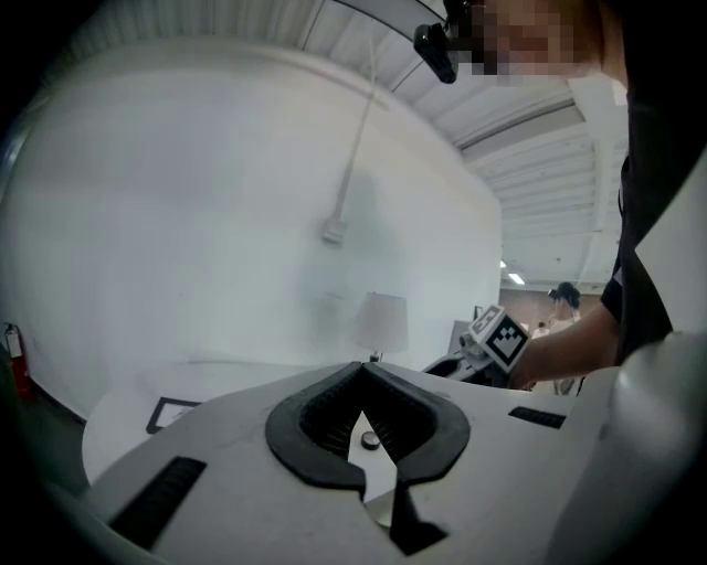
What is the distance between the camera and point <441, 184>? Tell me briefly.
Around 40.7 in.
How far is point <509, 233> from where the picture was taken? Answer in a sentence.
Its depth is about 86.8 in.
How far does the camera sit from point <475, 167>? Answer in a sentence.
It's about 46.5 in away.
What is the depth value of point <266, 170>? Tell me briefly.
Looks like 21.6 in.
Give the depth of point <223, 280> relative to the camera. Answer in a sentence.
The camera is 19.9 in from point <223, 280>.
